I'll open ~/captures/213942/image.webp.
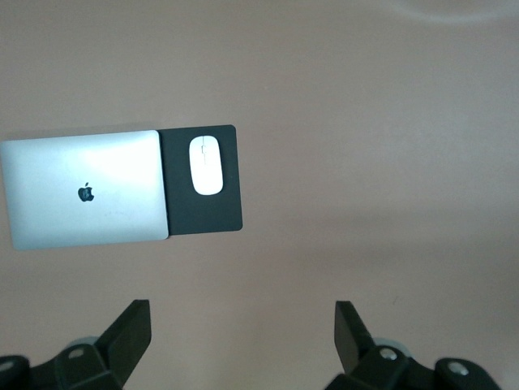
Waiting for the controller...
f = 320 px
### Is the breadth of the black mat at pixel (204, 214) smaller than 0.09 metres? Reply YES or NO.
NO.

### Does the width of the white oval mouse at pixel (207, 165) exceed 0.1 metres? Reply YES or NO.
NO.

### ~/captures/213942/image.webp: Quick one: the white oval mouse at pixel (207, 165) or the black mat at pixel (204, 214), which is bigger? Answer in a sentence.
The larger object between the white oval mouse at pixel (207, 165) and the black mat at pixel (204, 214) turns out to be the black mat.

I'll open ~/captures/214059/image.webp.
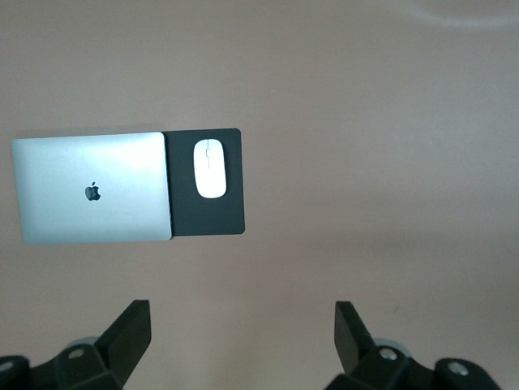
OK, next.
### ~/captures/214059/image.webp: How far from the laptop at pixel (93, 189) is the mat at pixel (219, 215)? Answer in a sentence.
Taking depth into account, the mat at pixel (219, 215) and the laptop at pixel (93, 189) are 0.251 metres apart.

